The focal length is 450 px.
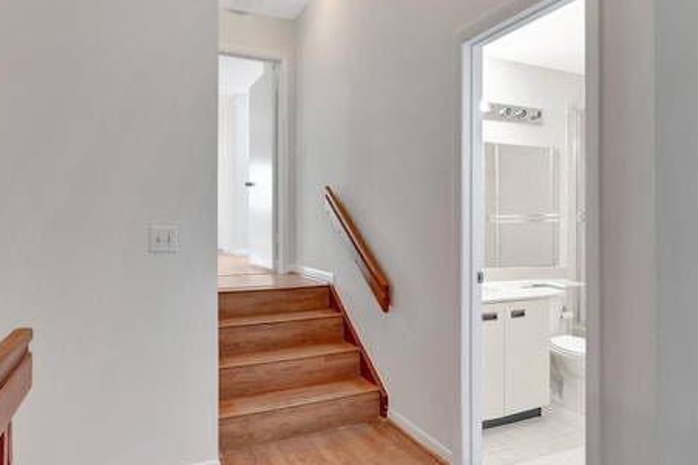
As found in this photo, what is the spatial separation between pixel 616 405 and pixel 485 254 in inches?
76.8

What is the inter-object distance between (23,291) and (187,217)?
712 mm

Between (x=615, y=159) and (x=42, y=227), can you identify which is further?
(x=42, y=227)

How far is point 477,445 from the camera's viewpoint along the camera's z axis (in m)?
2.18

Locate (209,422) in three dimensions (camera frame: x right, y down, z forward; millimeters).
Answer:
(-674, 910, 2138)

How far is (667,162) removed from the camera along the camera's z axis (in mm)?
1211

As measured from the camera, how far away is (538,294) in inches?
110

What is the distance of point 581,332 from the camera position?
12.2 ft

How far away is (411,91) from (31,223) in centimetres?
193

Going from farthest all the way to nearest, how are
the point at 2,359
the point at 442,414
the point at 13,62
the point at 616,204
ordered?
the point at 442,414 > the point at 13,62 > the point at 616,204 > the point at 2,359

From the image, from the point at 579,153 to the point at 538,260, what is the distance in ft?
3.03

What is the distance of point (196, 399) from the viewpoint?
2.11 metres

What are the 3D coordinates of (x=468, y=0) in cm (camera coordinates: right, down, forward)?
(54, -105, 206)

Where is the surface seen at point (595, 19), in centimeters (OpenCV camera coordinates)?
(79, -69, 149)

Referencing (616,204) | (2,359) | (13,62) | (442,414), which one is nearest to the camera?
(2,359)

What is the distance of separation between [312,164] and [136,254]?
201 cm

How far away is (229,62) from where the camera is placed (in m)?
4.87

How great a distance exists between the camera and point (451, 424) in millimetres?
2191

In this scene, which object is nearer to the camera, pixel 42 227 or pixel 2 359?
pixel 2 359

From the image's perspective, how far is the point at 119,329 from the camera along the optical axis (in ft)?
6.43

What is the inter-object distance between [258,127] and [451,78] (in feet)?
8.82

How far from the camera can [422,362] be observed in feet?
7.89

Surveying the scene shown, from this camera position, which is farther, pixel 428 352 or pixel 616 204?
pixel 428 352
